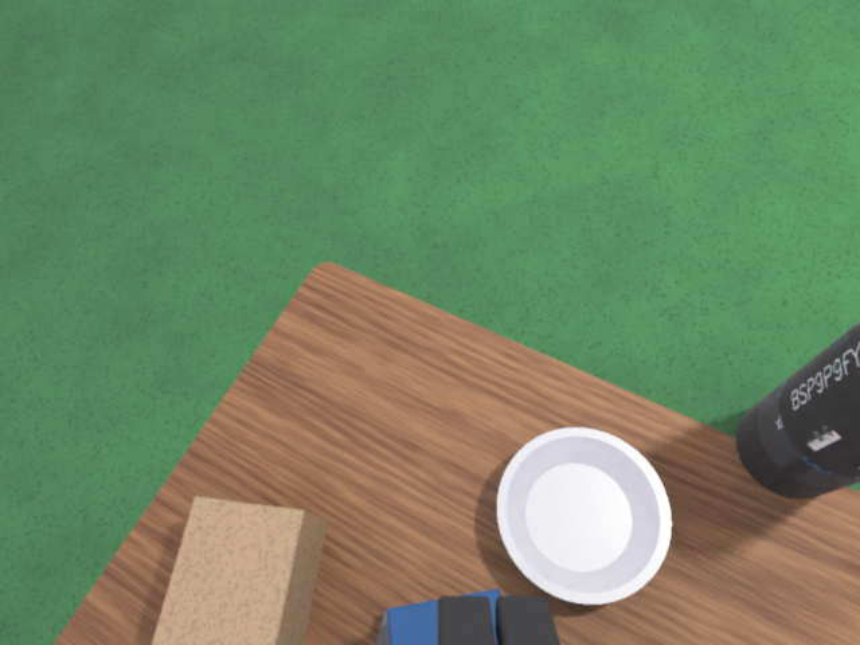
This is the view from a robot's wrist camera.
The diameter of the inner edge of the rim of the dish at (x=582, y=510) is 0.076 m.
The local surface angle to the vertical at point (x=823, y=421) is 0°.
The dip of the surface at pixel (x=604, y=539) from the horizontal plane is 0°.
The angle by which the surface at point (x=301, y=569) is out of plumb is 0°.
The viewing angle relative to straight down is 26°.
